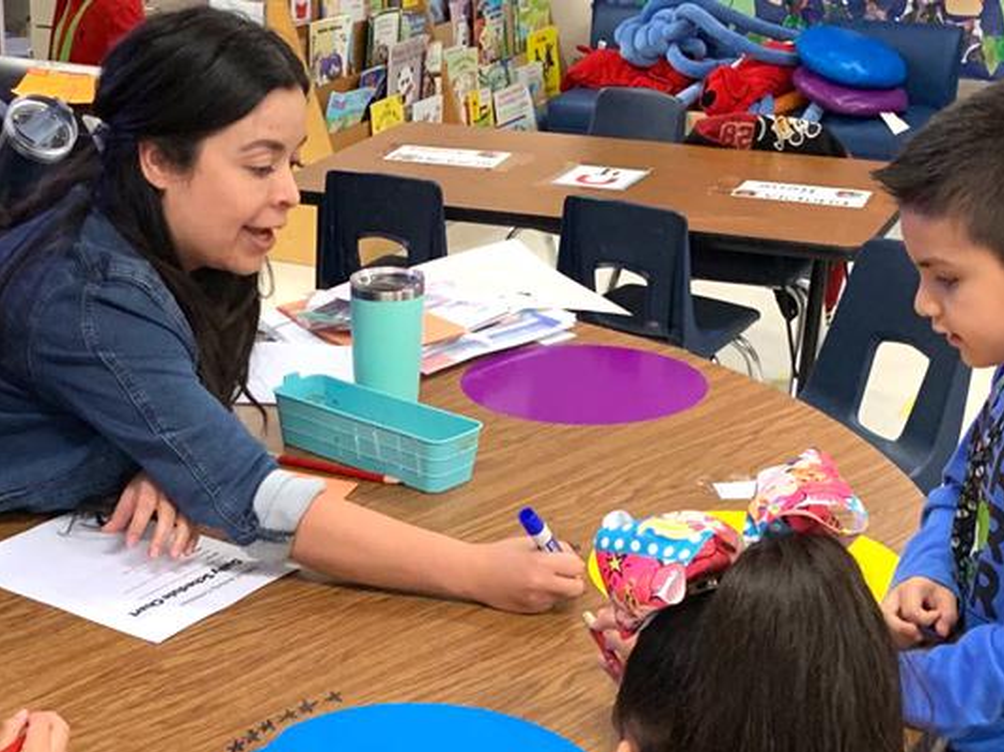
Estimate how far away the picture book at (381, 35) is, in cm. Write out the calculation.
Opposite edges: (386, 11), (381, 64)
Physical span ≈ 20.1 cm
Span in pixels = √((386 - 381)² + (64 - 11)²) = 53 px
Focal length ≈ 1530 px
Distance = focal length × physical span / span in pixels = 1530 × 20.1 / 53 = 580.2 cm
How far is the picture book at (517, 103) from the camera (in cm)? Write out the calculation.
Opposite edges: (517, 82), (517, 129)
Physical span ≈ 20.8 cm
Span in pixels = 129 - 82 = 47 px
Distance = focal length × physical span / span in pixels = 1530 × 20.8 / 47 = 677.1 cm
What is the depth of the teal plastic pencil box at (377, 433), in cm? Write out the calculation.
Opposite edges: (274, 399), (476, 460)
Physical span ≈ 25.3 cm
Span in pixels = √((476 - 274)² + (460 - 399)²) = 211 px
Distance = focal length × physical span / span in pixels = 1530 × 25.3 / 211 = 183.5 cm
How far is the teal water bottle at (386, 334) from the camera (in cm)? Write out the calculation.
Opposite edges: (389, 266), (389, 396)
Physical span ≈ 16.6 cm
Span in pixels = 396 - 266 = 130 px
Distance = focal length × physical span / span in pixels = 1530 × 16.6 / 130 = 195.4 cm
